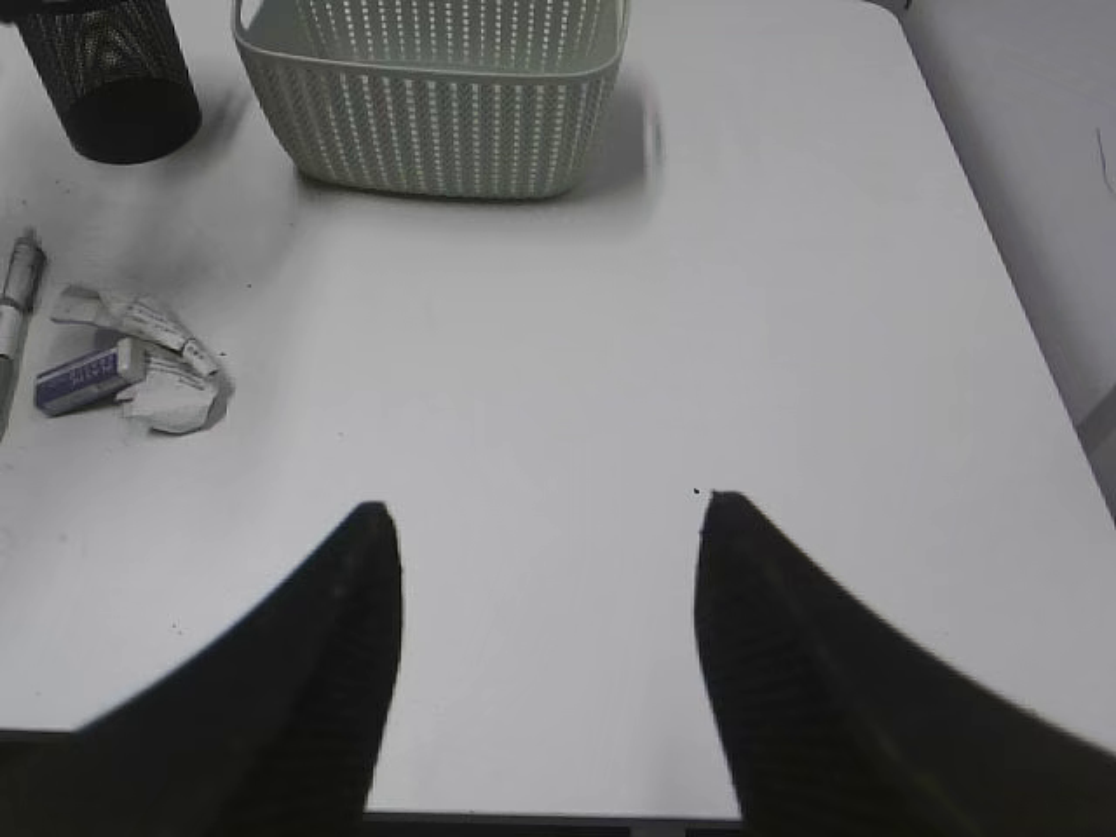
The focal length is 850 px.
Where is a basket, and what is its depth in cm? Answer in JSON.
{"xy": [438, 122], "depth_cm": 44.1}
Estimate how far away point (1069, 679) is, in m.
0.34
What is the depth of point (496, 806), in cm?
30.0
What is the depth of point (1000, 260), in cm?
48.7
